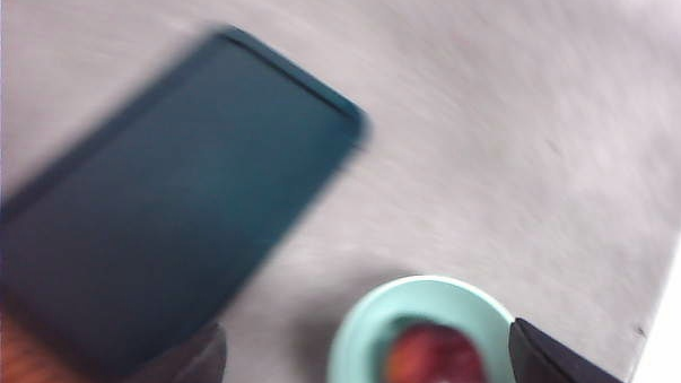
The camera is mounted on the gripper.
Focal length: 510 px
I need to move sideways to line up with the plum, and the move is 4 cm to the right.
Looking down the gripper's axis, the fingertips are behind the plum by 14 cm.
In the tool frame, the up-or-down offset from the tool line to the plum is 12 cm down.
